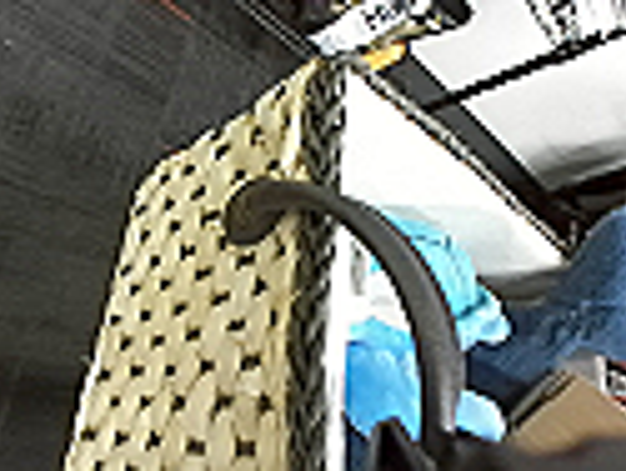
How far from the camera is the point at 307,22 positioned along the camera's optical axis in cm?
82.9

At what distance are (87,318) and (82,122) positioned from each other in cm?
31.4

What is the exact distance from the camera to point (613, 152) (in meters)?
1.629

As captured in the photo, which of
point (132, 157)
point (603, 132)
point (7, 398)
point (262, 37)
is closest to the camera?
point (7, 398)

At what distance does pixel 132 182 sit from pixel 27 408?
378 mm

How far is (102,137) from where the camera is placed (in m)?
0.764

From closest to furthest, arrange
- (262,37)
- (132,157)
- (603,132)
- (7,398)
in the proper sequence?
(7,398) → (132,157) → (262,37) → (603,132)

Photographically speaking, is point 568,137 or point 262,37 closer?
point 262,37

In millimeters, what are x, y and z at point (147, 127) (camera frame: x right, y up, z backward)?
(-298, 195, -828)

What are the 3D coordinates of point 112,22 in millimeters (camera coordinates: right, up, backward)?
(-352, 376, -813)

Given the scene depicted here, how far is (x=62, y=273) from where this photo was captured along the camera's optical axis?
685 millimetres

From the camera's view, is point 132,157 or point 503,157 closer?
point 132,157

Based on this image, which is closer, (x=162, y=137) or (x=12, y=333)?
(x=12, y=333)

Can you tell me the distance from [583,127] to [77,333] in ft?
5.406

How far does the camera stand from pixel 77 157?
730 mm

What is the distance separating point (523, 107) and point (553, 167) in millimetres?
387

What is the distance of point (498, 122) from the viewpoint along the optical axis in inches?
63.00

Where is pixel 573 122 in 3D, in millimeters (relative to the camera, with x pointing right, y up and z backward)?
(907, 392, -1534)

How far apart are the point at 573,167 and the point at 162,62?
1.578m

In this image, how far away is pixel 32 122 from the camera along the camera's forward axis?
69.2 cm

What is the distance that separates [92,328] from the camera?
0.704 metres

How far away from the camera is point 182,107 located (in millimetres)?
891

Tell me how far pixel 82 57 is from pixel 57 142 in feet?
0.527
